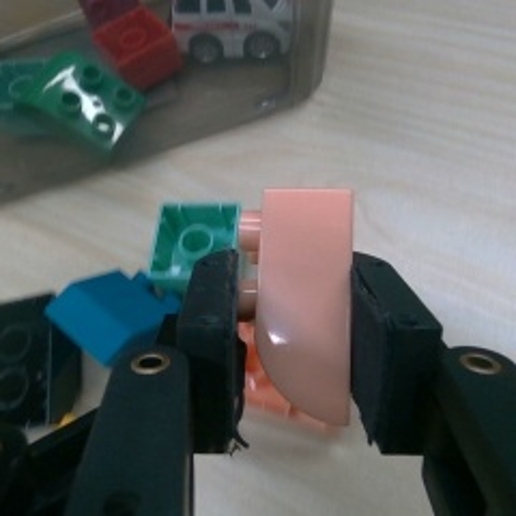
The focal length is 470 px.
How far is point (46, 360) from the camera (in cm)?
16.1
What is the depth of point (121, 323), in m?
0.15
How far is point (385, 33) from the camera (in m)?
0.24
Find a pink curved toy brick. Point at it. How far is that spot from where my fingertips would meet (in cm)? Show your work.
Where the fingertips would meet: at (285, 285), depth ~ 11.2 cm
Pink curved toy brick: at (308, 299), depth ~ 10.4 cm
Ahead = object depth - fingertip depth = 10.4 - 11.2 = -0.8 cm
Right of the fingertips ~ 0.4 cm
Down from the fingertips ~ 0.3 cm
Distance = sqrt(ahead**2 + right**2 + down**2) = sqrt((-0.8)**2 + 0.4**2 + 0.3**2) = 0.9 cm
